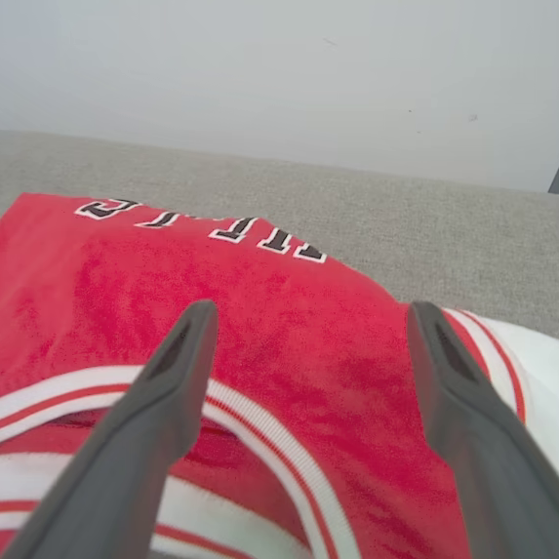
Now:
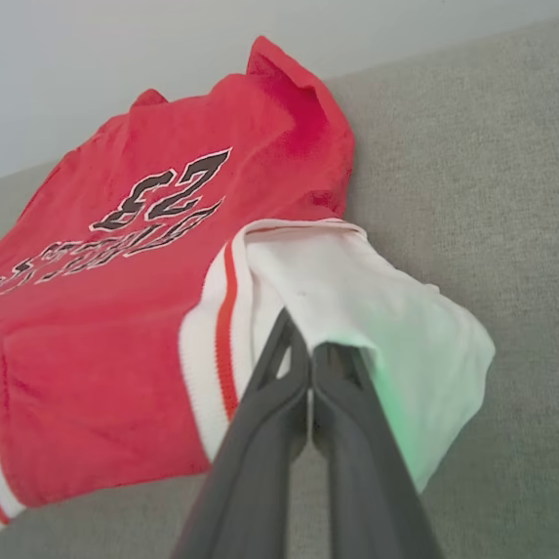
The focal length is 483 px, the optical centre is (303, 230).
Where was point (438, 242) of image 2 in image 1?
hidden
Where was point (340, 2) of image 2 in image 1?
[325, 93]
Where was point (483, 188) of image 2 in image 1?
hidden
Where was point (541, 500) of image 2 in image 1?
out of view
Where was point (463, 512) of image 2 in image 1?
out of view
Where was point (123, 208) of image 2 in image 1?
hidden
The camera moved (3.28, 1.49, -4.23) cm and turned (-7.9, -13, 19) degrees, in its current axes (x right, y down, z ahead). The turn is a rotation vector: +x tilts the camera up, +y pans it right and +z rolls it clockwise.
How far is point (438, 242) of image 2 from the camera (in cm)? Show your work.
Same point in image 1: hidden, so can't triangulate
Depth by eye ≈ 25.4 cm
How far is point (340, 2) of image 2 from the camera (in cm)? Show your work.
Same point in image 1: (325, 93)
Lens distortion: small
Corrected for the turn = (325, 93) rotated by (7.9, 13, -19) degrees = (378, -5)
Parallax in x = 378 - 340 = 38 px
Pixels from centre = 378 - 303 = 75 px
Depth = (focal length × move right - pixels from centre × move ahead) / parallax = (483 × 3.28 - 75 × (-4.23)) / 38 = (1584.24 - (-317.25)) / 38 = 1901.49 / 38 = 50.0 cm
